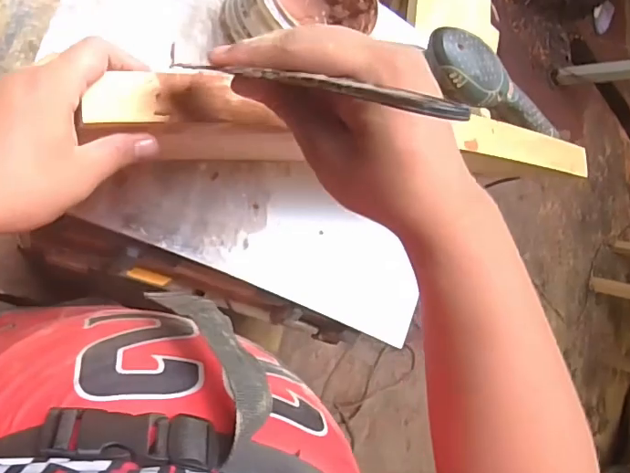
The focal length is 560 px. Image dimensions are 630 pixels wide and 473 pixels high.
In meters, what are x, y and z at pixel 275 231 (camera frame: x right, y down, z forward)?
(-0.040, -0.004, 0.583)

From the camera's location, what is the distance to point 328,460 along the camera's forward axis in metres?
0.285

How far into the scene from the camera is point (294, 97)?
275mm

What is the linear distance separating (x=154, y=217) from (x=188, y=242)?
0.041m

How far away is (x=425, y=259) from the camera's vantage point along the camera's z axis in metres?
0.301

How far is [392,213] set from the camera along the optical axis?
0.956 ft

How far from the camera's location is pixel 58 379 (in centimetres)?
25.2

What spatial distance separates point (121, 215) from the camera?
0.498 meters

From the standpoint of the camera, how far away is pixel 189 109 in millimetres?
344

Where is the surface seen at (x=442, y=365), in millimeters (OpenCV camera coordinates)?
(78, 70, 320)

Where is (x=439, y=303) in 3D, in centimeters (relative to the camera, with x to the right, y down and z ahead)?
(7.0, 3.3, 30.6)

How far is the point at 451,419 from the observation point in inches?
12.63

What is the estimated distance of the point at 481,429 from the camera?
11.74 inches
